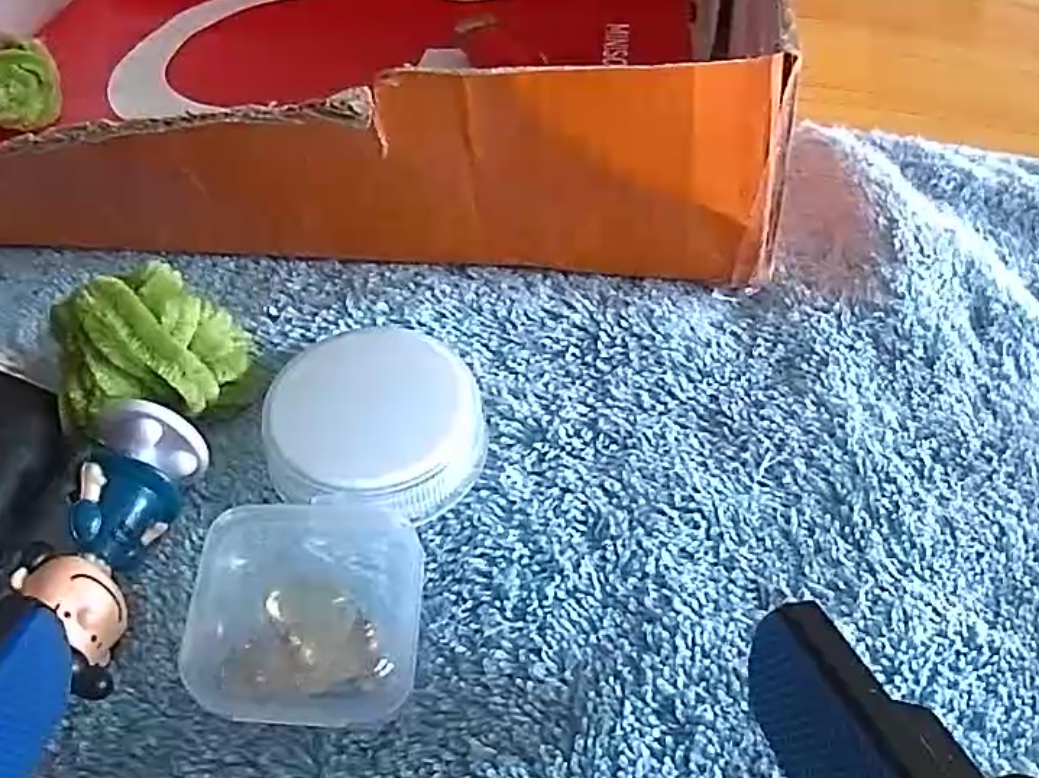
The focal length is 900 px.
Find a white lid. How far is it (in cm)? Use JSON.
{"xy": [376, 417], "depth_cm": 15.1}
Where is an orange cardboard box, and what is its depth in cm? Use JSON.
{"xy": [528, 178], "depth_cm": 16.3}
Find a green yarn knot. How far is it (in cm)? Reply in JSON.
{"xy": [152, 344], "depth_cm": 15.4}
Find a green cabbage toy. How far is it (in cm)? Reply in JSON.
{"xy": [7, 84], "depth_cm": 24.3}
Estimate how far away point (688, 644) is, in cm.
12.5
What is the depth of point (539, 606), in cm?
13.3
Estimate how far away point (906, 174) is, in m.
0.20
